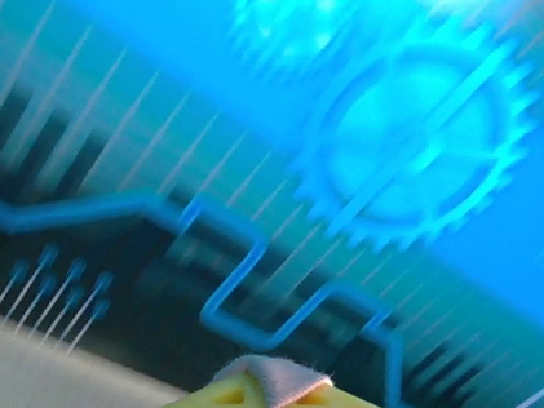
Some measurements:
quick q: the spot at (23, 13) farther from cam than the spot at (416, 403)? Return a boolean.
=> false
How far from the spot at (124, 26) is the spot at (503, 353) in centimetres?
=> Approximately 72.2 centimeters.
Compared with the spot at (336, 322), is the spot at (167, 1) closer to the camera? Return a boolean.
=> true
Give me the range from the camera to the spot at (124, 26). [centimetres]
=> Around 48.3 centimeters.
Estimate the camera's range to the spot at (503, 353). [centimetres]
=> Maybe 79.4 centimeters.
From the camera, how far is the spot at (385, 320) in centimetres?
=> I'd say 72.7 centimeters.
